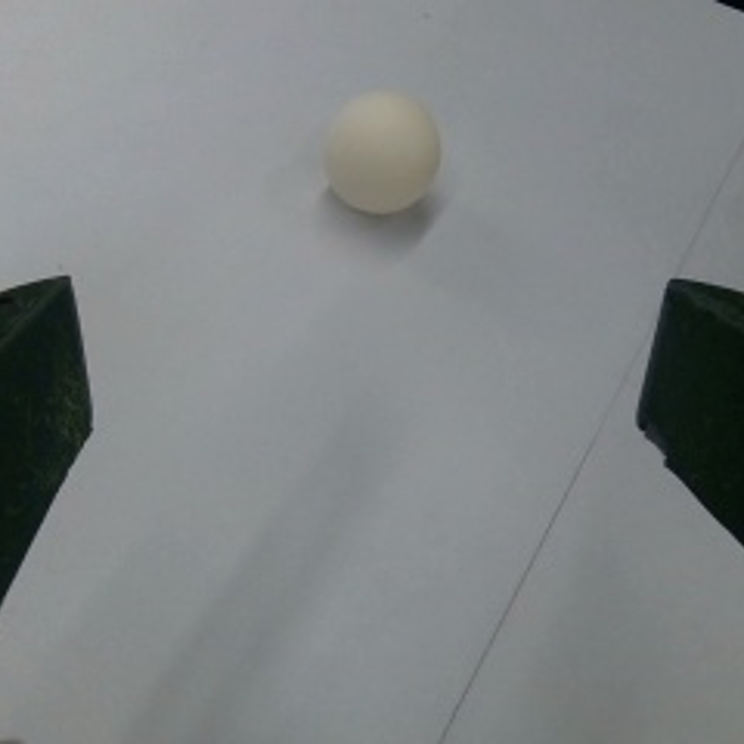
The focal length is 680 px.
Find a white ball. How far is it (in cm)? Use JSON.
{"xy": [382, 141], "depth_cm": 21.2}
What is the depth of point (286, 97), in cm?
27.3
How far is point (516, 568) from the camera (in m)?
0.179
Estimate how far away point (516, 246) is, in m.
0.241
